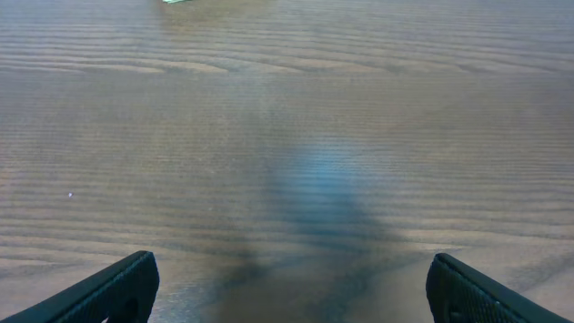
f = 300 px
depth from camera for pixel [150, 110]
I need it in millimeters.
261
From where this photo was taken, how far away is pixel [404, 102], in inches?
10.8
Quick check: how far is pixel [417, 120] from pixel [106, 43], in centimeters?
32.3
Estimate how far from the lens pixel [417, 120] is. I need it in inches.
10.3
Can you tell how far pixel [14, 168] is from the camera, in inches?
8.9
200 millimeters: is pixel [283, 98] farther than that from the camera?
Yes.
